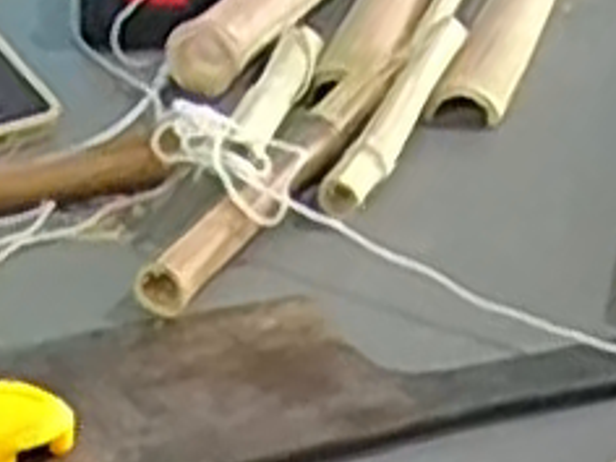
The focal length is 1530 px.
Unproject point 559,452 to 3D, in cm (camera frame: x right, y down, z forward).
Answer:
(8.0, 7.0, 48.7)

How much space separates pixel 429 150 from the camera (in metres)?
0.673

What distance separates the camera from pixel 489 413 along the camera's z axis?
49.0cm

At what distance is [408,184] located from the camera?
64.1 centimetres

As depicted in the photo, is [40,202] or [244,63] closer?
[40,202]

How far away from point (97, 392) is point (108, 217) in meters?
0.128

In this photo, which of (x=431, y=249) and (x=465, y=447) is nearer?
(x=465, y=447)

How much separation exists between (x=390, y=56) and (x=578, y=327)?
0.730 ft

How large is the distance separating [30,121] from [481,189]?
7.63 inches

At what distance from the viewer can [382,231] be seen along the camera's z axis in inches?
23.58

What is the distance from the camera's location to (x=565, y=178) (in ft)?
2.139

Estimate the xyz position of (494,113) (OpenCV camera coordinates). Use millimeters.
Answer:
(85, -53, 693)

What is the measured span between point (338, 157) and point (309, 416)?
174mm

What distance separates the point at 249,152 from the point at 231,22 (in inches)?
5.75

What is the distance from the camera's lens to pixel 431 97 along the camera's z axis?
2.290 ft

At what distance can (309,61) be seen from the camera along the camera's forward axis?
0.723m

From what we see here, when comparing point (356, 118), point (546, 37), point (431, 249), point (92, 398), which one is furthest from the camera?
point (546, 37)

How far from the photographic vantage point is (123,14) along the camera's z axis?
0.750 metres

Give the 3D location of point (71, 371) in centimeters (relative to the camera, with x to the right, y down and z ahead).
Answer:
(-7.7, 4.6, 50.0)

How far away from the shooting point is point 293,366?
508 mm

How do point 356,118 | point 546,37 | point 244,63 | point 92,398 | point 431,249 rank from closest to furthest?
point 92,398 < point 431,249 < point 356,118 < point 244,63 < point 546,37

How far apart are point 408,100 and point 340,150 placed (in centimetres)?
5.6

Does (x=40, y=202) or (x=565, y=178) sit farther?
(x=565, y=178)
